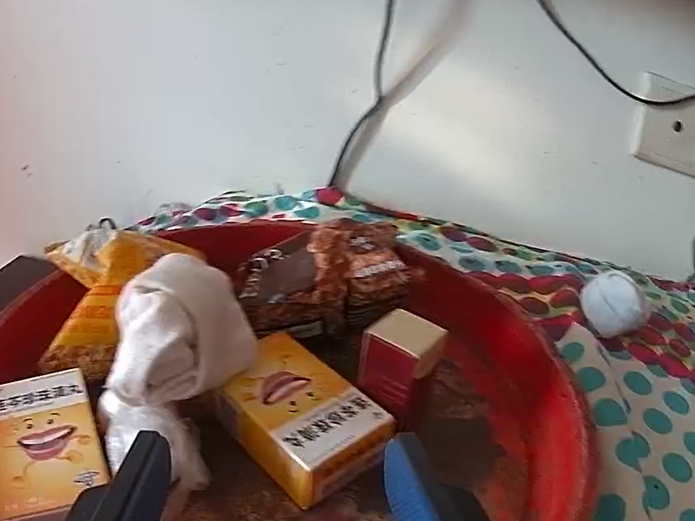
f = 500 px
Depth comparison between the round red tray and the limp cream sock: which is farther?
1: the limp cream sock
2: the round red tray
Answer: 2
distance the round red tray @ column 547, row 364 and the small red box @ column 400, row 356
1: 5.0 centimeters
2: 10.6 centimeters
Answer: 2
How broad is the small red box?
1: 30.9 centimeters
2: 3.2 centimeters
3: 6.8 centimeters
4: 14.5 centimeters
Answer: 2
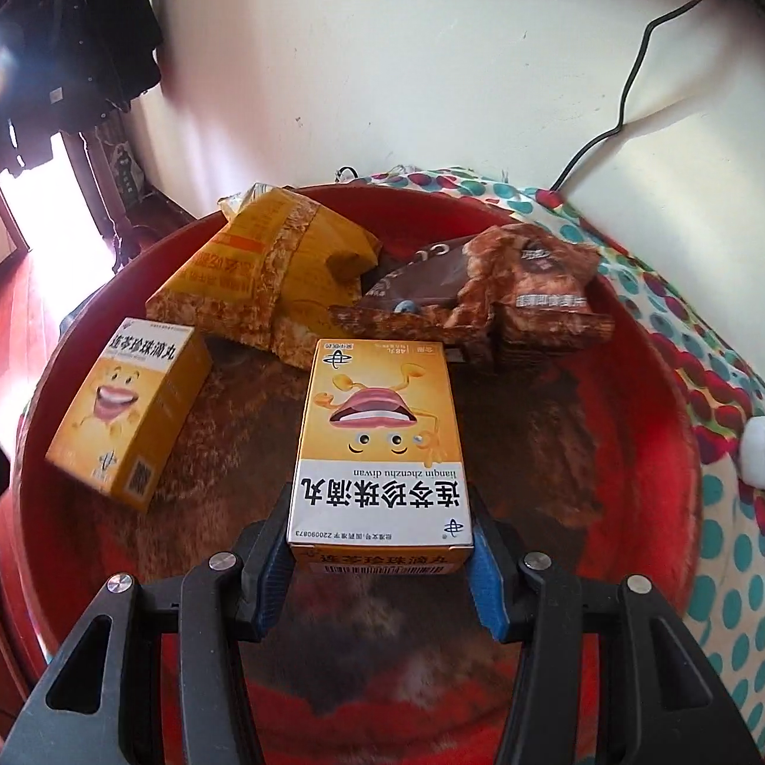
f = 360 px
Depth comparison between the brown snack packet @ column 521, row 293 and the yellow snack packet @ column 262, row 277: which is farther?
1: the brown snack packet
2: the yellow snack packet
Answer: 2
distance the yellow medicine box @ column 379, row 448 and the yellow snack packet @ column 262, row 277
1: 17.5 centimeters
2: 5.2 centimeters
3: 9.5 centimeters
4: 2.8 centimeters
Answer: 3
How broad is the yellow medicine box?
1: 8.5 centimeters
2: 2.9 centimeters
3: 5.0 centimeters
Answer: 3
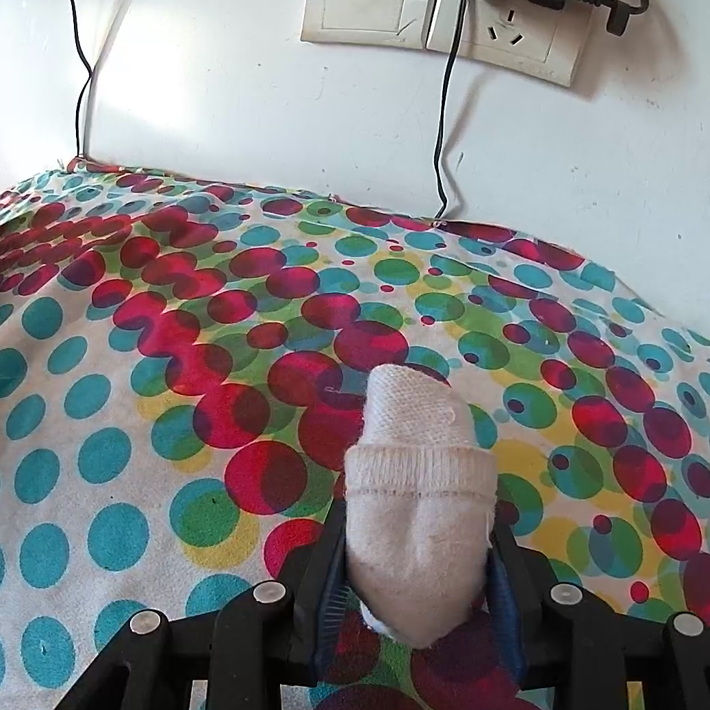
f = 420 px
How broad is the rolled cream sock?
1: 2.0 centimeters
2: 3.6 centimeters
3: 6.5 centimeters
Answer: 2
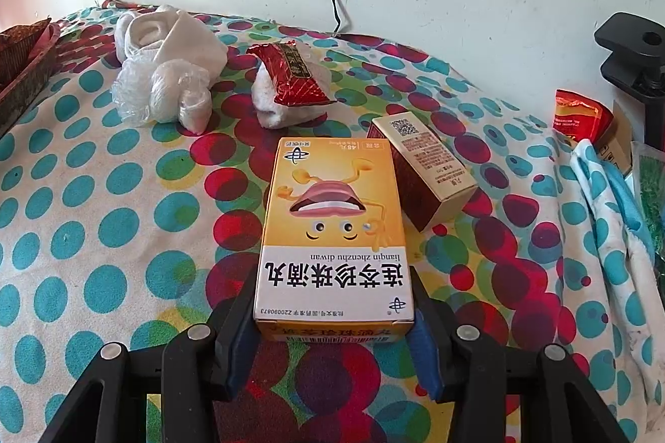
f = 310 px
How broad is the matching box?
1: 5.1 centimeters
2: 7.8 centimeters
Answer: 1
